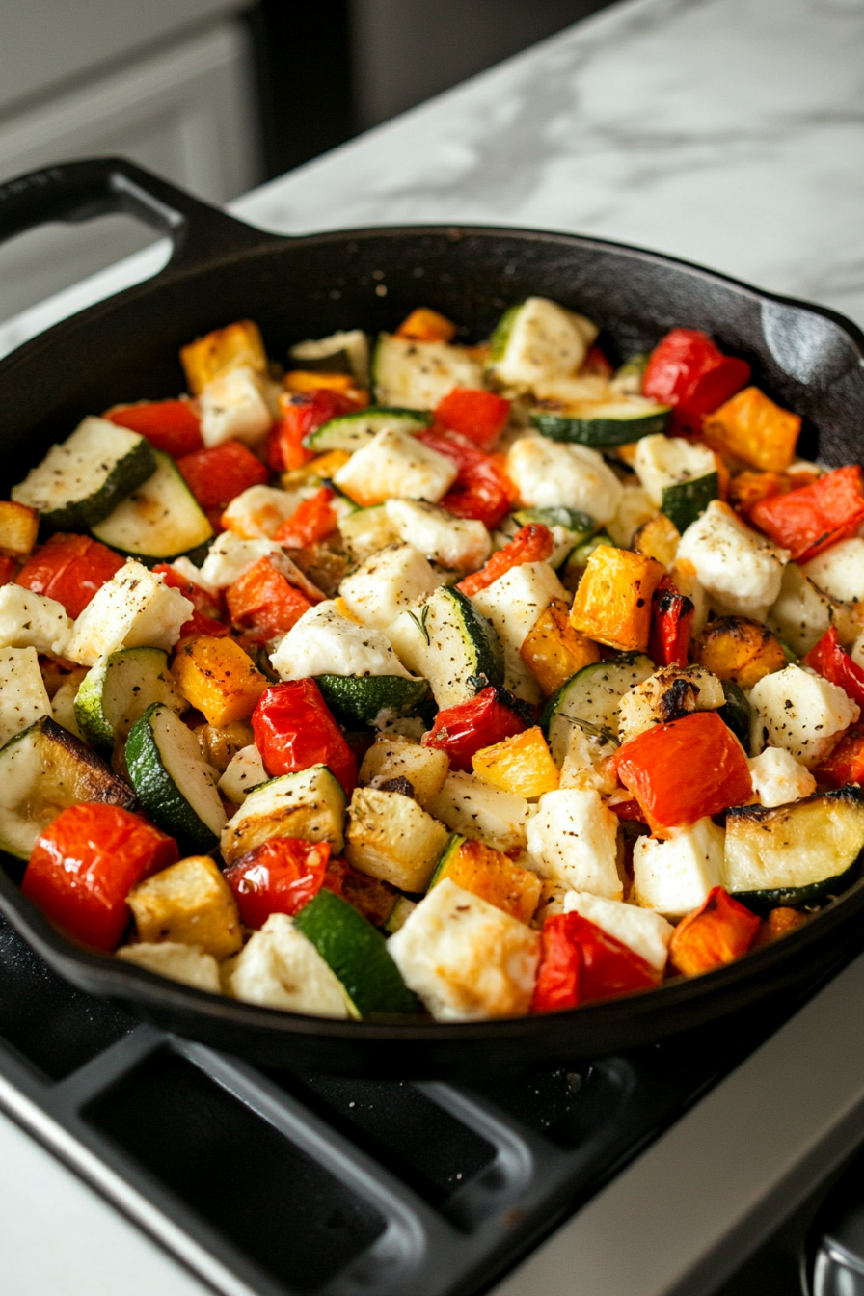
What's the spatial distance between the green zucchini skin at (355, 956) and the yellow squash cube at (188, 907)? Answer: About 5.2 cm
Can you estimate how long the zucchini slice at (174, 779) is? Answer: About 4.6 cm
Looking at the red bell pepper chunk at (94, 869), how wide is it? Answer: About 3.9 cm
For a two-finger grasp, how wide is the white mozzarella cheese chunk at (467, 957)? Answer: About 4.1 cm
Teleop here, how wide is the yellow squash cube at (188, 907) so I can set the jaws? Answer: About 2.6 cm
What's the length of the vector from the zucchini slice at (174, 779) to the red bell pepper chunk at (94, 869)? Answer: About 4.3 cm
